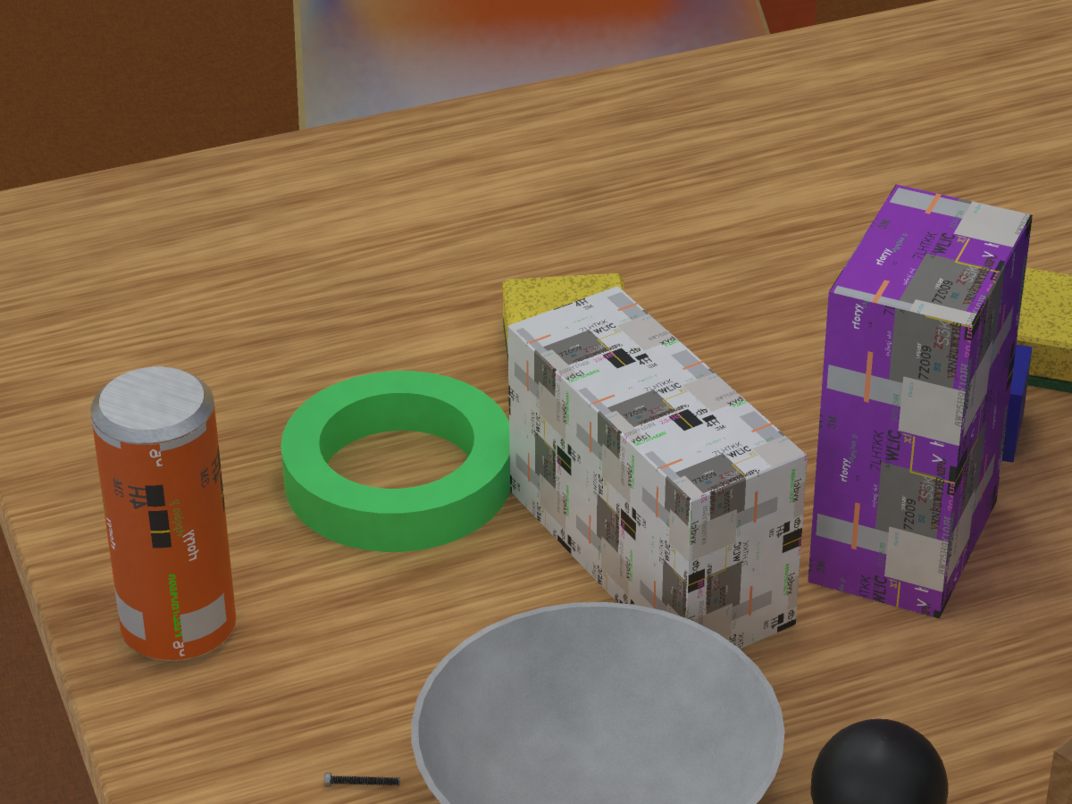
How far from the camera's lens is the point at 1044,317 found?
136.9 cm

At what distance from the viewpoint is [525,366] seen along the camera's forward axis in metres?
1.243

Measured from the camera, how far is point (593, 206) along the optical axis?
1.510 m

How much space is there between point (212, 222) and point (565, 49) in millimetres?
989

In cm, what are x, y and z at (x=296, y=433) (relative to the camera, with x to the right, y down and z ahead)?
(-11.8, 1.6, 130.6)

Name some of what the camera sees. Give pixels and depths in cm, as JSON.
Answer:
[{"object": "box", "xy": [654, 468], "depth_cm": 116.1}, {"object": "can", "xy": [164, 513], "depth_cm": 115.4}]

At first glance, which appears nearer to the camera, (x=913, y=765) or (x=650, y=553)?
(x=913, y=765)

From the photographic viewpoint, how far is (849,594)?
1245 mm

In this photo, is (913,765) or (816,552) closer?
(913,765)

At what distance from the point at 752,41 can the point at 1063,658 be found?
57.4 centimetres

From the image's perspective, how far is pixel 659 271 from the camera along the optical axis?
145.8 cm

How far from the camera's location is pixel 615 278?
1.402m

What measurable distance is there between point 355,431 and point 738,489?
0.257 meters

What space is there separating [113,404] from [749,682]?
0.298 m

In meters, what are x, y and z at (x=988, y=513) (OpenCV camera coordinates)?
(0.218, 0.054, 1.284)

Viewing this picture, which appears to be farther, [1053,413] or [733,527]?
[1053,413]

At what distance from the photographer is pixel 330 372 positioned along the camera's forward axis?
1386 millimetres

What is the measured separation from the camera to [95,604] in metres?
1.243
